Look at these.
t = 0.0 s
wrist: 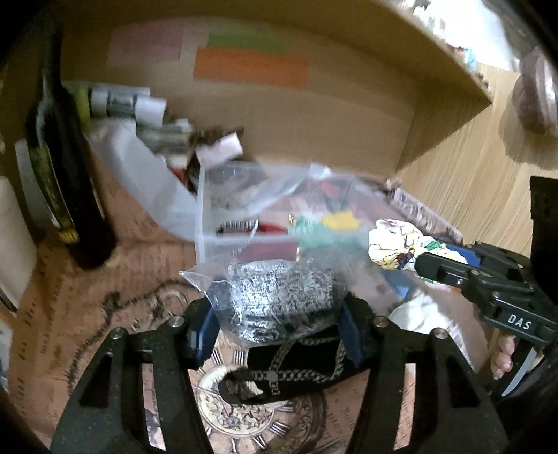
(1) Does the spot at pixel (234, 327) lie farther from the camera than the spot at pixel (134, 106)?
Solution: Nope
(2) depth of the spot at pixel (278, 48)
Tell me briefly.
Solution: Approximately 11.4 inches.
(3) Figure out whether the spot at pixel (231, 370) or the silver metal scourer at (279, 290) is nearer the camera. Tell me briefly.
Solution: The silver metal scourer at (279, 290) is nearer.
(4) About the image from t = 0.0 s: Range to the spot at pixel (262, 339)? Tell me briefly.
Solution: 3.6 inches or so.
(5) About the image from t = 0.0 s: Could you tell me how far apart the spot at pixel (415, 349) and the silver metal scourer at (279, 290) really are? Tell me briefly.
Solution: About 2.6 inches.
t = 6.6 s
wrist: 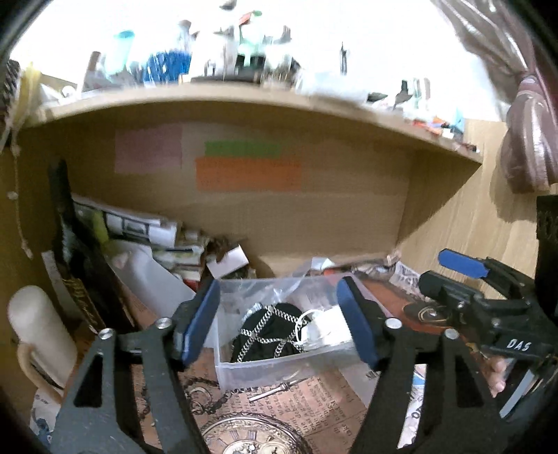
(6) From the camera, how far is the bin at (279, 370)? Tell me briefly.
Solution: 8.3 inches, roughly.
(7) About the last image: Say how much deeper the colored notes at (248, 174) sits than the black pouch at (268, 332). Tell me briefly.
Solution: 5.1 inches.
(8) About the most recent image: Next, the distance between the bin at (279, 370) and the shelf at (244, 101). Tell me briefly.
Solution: Straight line: 11.4 inches.
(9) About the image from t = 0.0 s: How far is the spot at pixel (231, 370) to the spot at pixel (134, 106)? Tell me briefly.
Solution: Looks like 11.9 inches.
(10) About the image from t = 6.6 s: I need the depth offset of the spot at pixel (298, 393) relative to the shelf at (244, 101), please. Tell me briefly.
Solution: 2.0 inches behind.
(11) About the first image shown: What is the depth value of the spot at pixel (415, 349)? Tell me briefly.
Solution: It's roughly 2.4 inches from the lens.
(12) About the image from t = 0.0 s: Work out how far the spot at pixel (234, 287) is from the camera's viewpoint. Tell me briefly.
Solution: Looks like 3.7 inches.
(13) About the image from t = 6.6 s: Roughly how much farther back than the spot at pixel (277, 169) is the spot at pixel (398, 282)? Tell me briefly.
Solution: Close to 2.8 inches.
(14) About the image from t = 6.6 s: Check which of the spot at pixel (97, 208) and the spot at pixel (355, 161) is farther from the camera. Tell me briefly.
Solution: That's the spot at pixel (355, 161).
